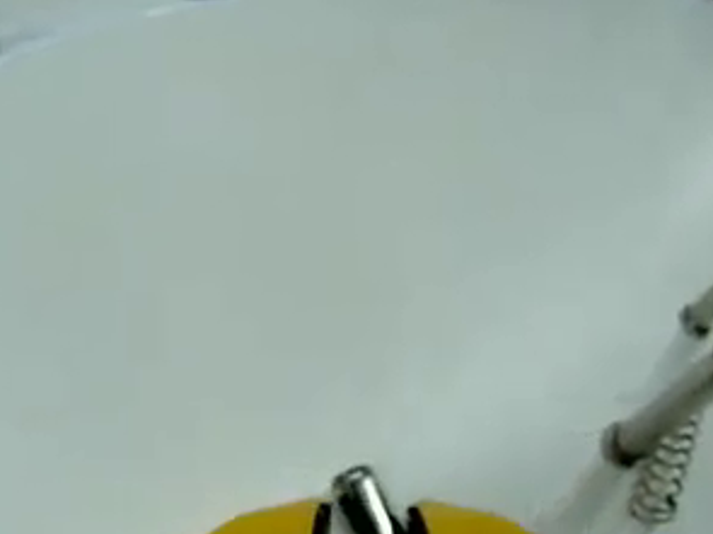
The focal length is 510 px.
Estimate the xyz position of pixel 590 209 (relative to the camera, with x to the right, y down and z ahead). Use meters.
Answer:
(0.111, -0.027, 0.225)

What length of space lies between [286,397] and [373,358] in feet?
0.098

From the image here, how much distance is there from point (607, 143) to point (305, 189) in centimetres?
18.7

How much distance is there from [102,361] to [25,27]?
0.273m

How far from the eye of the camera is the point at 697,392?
111mm

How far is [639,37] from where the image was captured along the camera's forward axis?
17.50 inches

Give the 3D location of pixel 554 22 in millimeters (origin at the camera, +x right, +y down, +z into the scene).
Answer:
(178, -219, 400)

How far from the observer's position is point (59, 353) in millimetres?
137

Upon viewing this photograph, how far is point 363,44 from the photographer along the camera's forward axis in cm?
29.3

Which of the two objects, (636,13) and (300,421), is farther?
(636,13)

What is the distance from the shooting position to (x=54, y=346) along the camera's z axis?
139 millimetres

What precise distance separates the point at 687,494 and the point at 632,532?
0.030 m

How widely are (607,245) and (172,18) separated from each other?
28.6 centimetres

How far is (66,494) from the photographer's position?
0.367 ft

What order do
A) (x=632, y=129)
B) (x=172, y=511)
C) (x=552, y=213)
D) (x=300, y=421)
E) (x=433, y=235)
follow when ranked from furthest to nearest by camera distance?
1. (x=632, y=129)
2. (x=552, y=213)
3. (x=433, y=235)
4. (x=300, y=421)
5. (x=172, y=511)

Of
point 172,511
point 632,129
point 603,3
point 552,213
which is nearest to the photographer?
point 172,511

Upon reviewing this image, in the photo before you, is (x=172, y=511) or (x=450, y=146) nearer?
(x=172, y=511)

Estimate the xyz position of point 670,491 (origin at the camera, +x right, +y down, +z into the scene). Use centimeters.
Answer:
(9.8, 7.0, 12.7)

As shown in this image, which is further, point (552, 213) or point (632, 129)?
point (632, 129)

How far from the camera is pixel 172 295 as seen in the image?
0.159m

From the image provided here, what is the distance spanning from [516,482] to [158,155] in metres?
0.181

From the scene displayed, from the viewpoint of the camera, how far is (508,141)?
248 millimetres

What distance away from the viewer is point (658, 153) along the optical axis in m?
0.278
